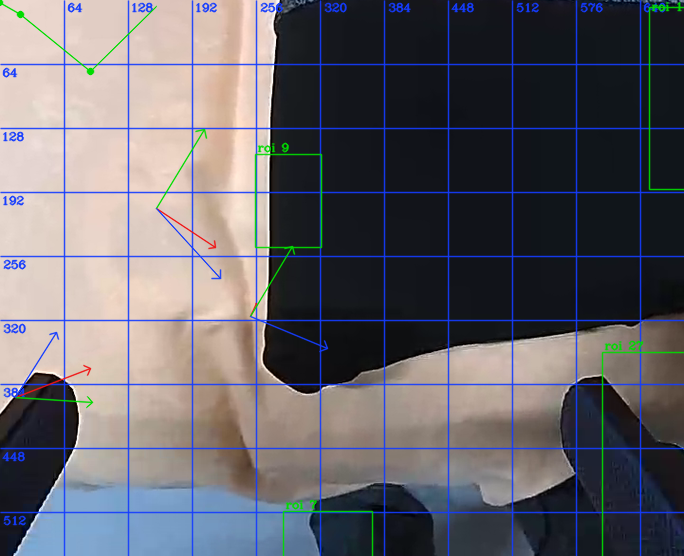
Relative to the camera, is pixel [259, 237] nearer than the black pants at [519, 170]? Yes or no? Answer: No.
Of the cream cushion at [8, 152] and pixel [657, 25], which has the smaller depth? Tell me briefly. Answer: It looks like pixel [657, 25] is nearer.
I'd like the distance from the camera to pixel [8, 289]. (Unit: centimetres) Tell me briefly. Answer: 32.4 centimetres, roughly.
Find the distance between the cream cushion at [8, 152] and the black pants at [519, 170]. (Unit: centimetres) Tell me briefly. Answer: About 30.7 centimetres.
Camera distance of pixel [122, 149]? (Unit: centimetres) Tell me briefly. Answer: Estimated at 32.8 centimetres.
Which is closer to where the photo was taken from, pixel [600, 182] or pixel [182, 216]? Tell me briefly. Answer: Pixel [600, 182] is nearer the lens.
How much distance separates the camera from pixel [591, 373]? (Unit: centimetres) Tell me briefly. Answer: Maybe 31.8 centimetres.
